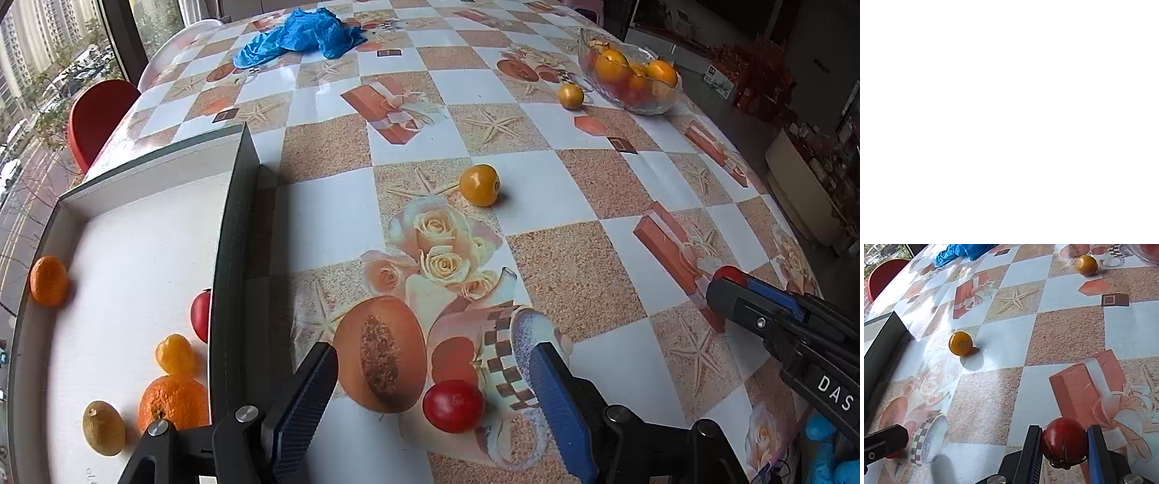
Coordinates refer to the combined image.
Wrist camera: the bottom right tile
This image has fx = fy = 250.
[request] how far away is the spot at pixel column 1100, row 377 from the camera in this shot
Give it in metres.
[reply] 0.166 meters
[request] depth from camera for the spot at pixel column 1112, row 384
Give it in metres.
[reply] 0.158 meters
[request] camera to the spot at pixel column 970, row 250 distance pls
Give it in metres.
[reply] 0.417 meters
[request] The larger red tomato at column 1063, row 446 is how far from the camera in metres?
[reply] 0.102 meters
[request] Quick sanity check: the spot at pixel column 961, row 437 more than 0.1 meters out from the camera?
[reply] yes
